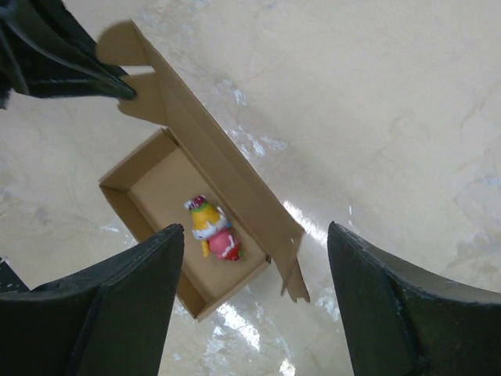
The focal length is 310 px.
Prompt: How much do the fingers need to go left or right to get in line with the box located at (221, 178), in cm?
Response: 2.9 cm left.

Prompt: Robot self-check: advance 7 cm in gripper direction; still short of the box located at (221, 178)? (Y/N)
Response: Y.

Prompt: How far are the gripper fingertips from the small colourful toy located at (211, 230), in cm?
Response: 18.0 cm.

